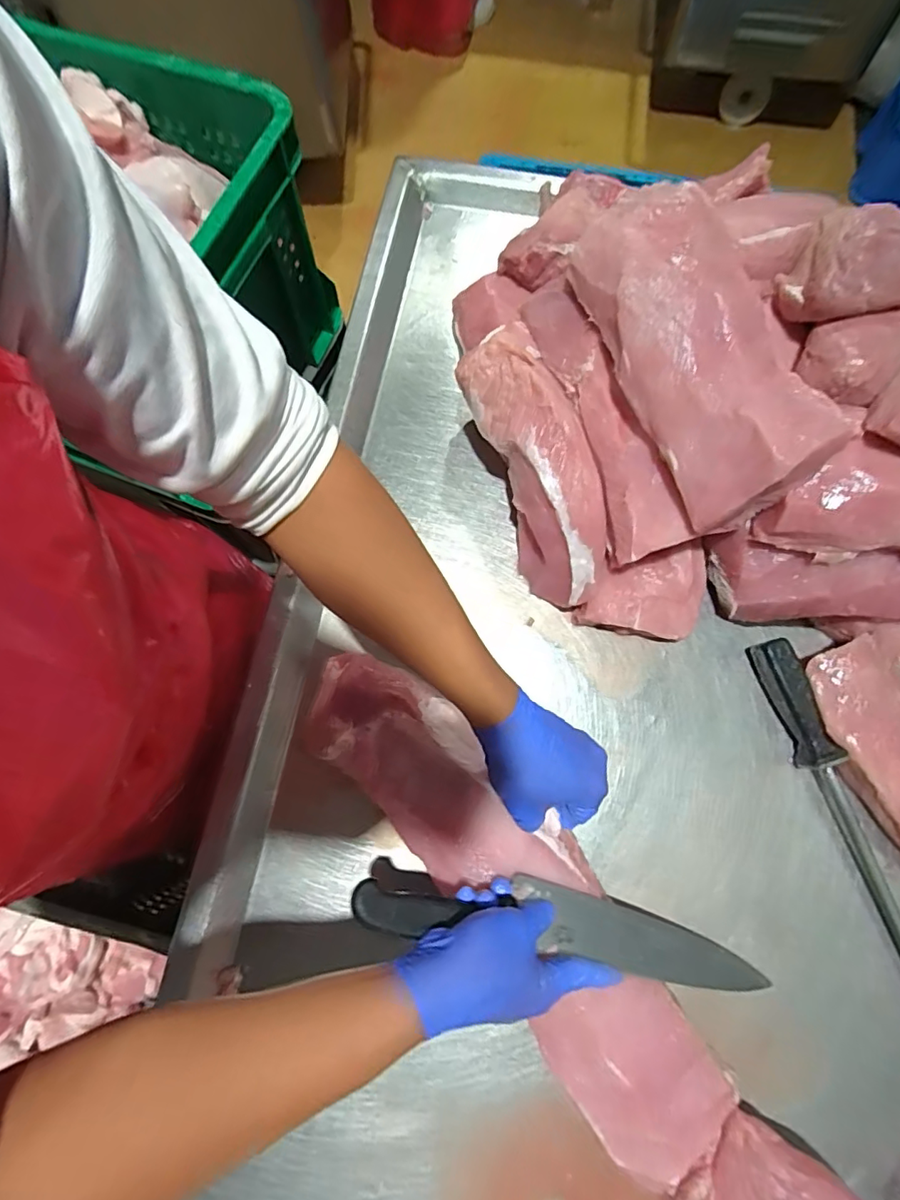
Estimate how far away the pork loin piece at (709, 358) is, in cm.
44.4
